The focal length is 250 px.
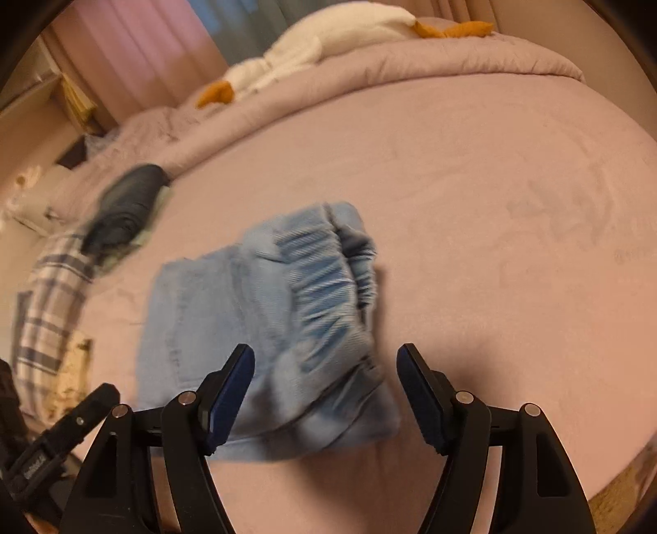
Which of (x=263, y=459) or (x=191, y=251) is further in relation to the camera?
(x=191, y=251)

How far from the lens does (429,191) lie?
0.225m

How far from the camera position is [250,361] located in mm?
106

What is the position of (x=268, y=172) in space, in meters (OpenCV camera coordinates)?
(-0.091, -0.166, 0.356)

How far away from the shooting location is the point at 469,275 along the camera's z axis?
168mm

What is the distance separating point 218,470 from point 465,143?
0.427m

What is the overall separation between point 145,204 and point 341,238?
51.3 cm

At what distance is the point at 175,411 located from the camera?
61 millimetres

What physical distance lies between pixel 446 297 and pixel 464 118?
0.955 feet

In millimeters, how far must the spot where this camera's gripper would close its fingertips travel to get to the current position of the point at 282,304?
42

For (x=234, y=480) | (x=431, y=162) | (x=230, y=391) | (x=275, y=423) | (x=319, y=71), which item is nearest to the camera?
(x=230, y=391)

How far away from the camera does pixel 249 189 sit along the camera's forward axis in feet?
1.152

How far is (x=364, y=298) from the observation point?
0.147 metres

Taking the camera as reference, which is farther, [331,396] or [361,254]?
[361,254]

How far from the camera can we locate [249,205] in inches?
12.81

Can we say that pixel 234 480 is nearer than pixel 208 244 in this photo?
Yes

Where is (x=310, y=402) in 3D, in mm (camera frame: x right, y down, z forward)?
(-9, 64, 123)

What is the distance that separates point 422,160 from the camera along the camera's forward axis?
25.2 centimetres

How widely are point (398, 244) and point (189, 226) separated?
33.5 centimetres

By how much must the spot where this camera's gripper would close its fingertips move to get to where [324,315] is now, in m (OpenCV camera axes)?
(-0.003, -0.018, 0.006)

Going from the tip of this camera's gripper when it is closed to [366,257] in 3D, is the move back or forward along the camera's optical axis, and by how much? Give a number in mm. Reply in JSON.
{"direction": "forward", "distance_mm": 24}

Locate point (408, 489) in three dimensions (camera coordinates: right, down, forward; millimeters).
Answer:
(49, 127, 110)

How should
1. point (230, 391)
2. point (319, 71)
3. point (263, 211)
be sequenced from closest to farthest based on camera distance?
point (230, 391)
point (263, 211)
point (319, 71)

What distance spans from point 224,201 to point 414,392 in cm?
37.9

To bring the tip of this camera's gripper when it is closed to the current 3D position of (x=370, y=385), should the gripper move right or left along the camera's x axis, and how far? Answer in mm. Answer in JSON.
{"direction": "right", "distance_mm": 21}

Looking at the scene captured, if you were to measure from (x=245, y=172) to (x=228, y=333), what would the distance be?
0.318 metres

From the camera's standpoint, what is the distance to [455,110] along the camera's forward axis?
11.35 inches
